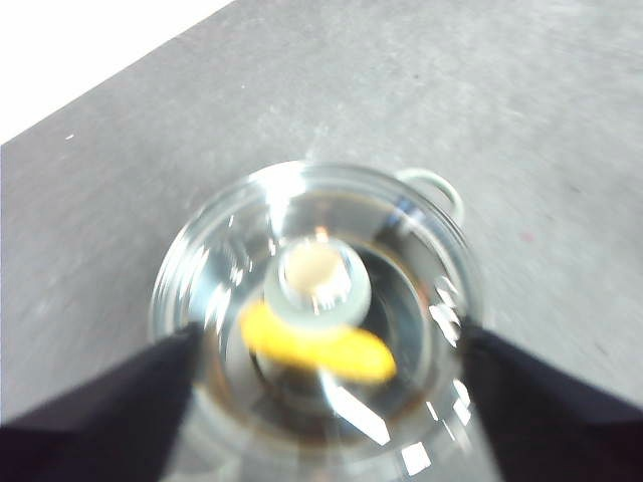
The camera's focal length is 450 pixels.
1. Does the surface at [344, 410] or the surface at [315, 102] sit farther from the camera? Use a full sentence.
Of the surface at [344, 410] and the surface at [315, 102], the one sitting further away is the surface at [315, 102].
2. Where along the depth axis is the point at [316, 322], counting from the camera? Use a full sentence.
The scene depth at the point at [316, 322] is 29.3 cm.
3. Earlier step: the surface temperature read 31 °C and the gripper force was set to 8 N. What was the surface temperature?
31 °C
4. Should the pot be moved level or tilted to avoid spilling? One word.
Level
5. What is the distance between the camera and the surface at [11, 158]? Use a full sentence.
From the lens, the surface at [11, 158] is about 56.1 cm away.
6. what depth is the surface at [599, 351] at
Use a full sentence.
The surface at [599, 351] is at a depth of 44.8 cm.
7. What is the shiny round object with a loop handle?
It is a metal pot.
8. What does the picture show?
A shiny round pot with a yellow, elongated item inside sits on a grey surface, with dark, blurry gripper fingers at the lower edges.
